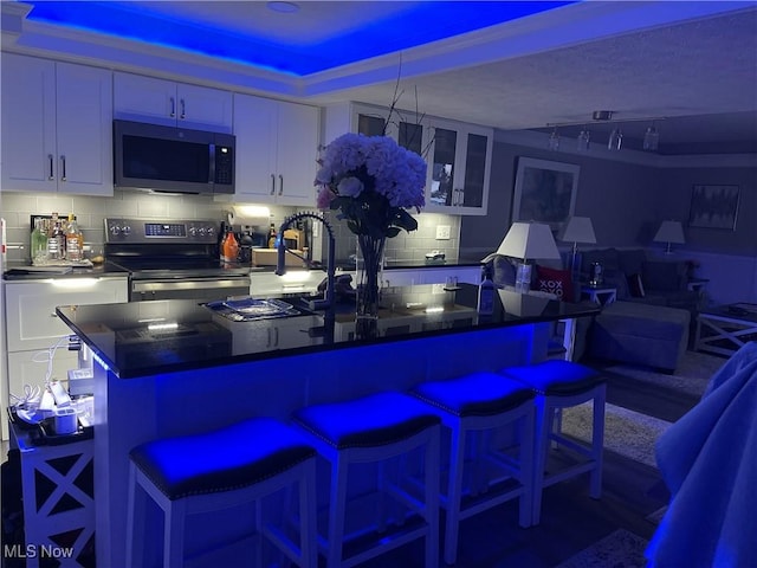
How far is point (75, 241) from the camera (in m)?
3.656
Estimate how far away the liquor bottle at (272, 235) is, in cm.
449.0
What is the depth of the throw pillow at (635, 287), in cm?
688.9
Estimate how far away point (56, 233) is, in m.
3.602
